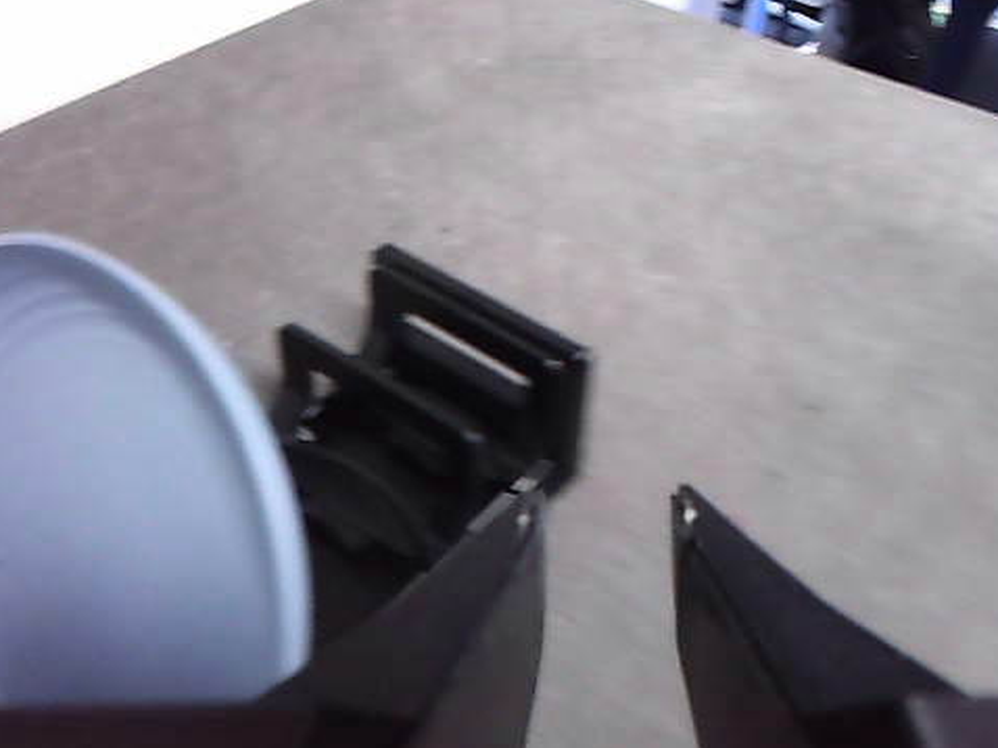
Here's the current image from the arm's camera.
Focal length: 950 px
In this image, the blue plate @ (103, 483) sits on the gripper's left.
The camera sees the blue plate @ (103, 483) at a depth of 28.9 cm.
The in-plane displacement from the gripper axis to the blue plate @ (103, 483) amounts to 15.3 cm to the left and 7.4 cm down.
